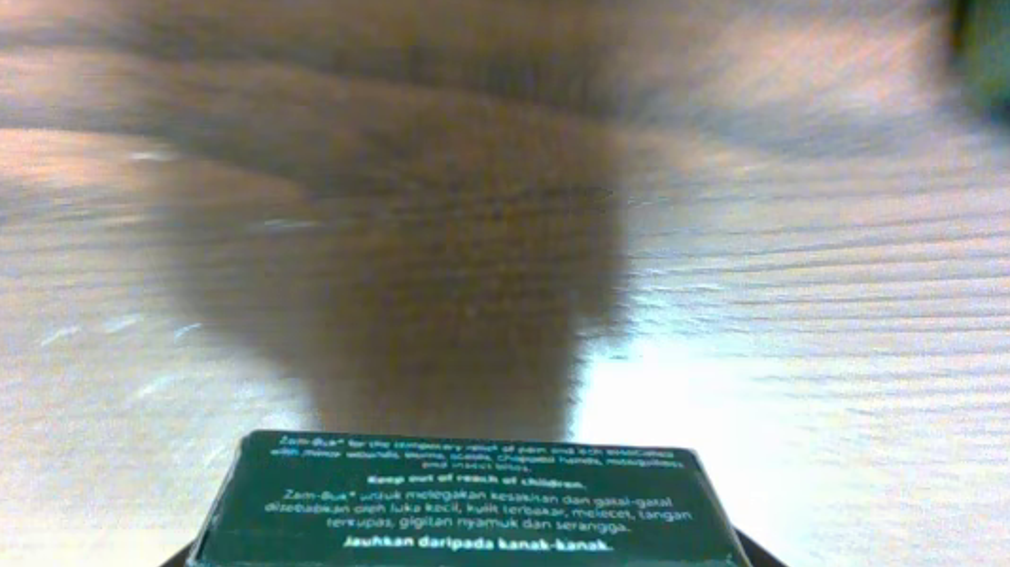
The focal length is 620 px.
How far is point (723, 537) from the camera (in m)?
0.071
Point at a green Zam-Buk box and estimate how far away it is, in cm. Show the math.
Position in the image: (398, 550)
Edges: (193, 548), (740, 548)
Size in pixels = 740 - 193 = 547 px
True size ~ 6.2 cm
Depth = focal length * true size / size in pixels = 620 * 6.2 / 547 = 7.0 cm
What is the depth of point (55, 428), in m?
0.123
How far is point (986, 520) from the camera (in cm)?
13.5
